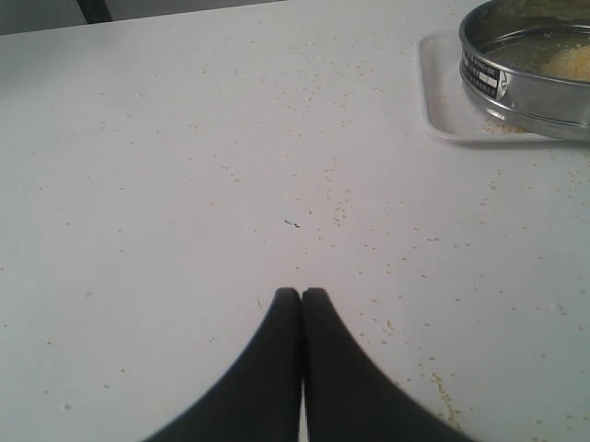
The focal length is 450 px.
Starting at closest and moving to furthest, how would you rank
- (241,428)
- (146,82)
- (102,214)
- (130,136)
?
(241,428)
(102,214)
(130,136)
(146,82)

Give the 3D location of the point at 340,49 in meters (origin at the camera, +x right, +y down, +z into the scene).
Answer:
(0.054, -0.175, 0.526)

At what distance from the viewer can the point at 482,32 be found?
1.443 feet

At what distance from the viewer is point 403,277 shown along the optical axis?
28.4 centimetres

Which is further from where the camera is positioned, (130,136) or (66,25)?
(66,25)

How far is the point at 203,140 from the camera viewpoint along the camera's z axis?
427mm

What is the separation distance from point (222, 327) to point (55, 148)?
290mm

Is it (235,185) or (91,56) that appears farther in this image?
(91,56)

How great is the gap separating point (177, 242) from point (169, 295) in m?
0.046

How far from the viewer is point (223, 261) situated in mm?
311

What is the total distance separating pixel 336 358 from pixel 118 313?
0.243 m

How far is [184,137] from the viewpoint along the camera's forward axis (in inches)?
17.12

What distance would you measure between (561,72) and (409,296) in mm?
284

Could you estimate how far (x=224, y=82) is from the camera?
1.661 ft

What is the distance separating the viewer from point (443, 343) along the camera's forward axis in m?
0.249

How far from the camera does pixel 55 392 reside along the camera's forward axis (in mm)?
255

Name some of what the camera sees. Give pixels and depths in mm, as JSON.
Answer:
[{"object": "sieve", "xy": [529, 78], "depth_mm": 334}, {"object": "tray", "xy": [442, 115], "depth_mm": 408}]

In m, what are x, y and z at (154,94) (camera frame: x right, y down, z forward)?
(-0.156, -0.119, 0.510)
